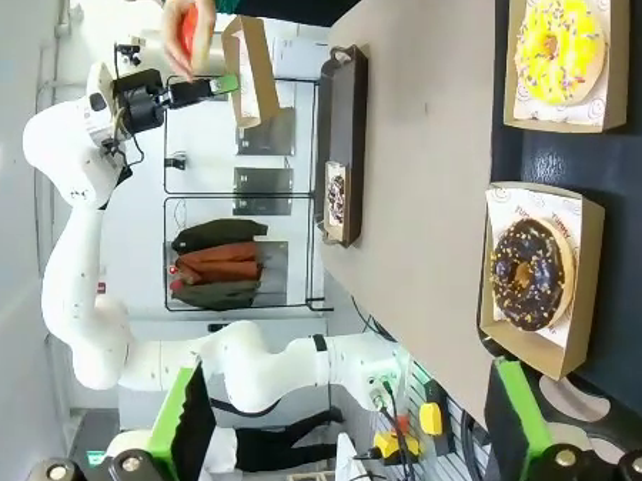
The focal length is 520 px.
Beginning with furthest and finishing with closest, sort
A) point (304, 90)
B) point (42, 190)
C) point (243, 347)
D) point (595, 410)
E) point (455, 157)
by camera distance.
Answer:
point (304, 90), point (42, 190), point (243, 347), point (455, 157), point (595, 410)

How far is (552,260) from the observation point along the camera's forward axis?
0.38 meters

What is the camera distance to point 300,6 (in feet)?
9.18

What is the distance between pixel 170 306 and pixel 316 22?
2.81 metres

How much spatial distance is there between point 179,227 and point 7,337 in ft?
5.88

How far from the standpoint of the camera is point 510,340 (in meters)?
0.44

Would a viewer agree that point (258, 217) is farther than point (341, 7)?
Yes

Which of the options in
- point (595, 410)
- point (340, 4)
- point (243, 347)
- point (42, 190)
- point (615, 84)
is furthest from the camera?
point (42, 190)

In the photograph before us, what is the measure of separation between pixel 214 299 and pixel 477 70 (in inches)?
163.97

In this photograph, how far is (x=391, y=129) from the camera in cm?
81.4

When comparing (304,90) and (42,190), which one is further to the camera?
(304,90)

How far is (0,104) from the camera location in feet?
10.01

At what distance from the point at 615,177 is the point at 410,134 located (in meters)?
0.43

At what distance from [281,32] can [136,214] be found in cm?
203.6

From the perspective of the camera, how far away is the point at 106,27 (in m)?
4.09

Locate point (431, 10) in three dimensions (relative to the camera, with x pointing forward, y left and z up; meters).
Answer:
(0.650, -0.150, 0.314)

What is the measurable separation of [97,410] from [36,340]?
1243 mm

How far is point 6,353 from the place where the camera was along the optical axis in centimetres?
308.4

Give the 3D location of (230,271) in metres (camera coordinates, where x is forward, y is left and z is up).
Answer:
(4.480, 0.793, -0.275)

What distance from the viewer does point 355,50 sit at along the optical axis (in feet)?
2.97

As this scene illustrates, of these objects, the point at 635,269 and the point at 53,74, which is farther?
the point at 53,74

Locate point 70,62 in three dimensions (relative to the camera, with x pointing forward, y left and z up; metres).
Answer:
(4.063, 2.245, 1.577)

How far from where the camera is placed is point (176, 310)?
4529mm
